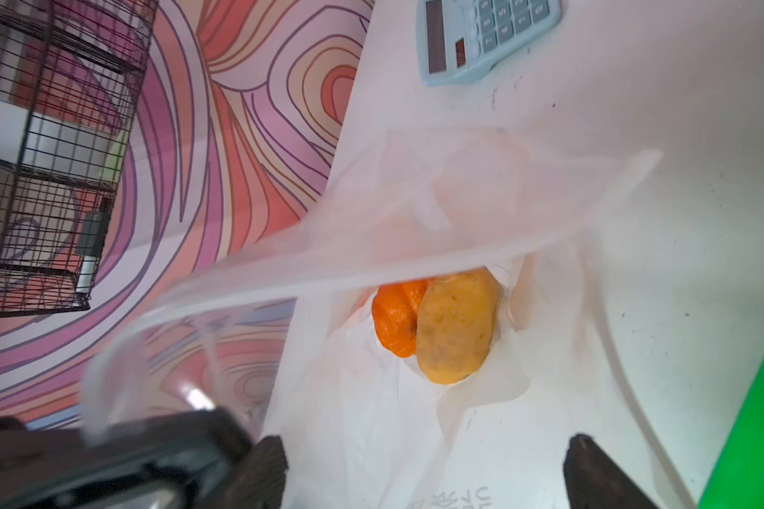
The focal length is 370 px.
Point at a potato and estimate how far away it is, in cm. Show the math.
Location: (457, 309)
Endpoints: (417, 318), (493, 330)
Size in pixels = √((493 − 417)² + (330 − 318)²) = 77 px
Real size ≈ 5.9 cm
Distance = focal length × real size / size in pixels = 370 × 5.9 / 77 = 28.4 cm
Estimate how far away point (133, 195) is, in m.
0.497
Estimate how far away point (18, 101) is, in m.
0.394
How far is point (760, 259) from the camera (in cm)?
20.5
